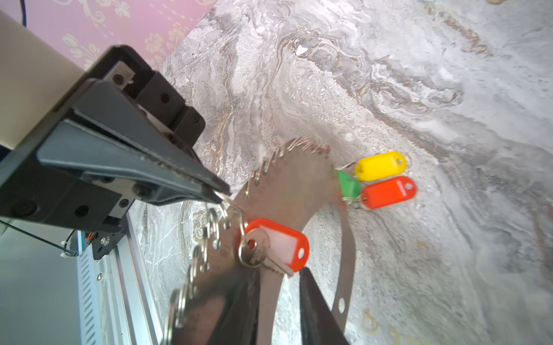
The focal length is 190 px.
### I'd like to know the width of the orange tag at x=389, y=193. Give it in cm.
Just about 2.1 cm.

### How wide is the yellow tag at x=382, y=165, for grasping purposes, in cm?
Probably around 2.2 cm.

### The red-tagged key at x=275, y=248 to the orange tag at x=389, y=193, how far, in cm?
Straight line: 13.0 cm.

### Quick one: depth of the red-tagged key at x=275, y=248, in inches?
Roughly 3.8 in.

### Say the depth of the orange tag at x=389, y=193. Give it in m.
Approximately 0.176 m.

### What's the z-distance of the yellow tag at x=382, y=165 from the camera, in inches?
7.2 in or so.

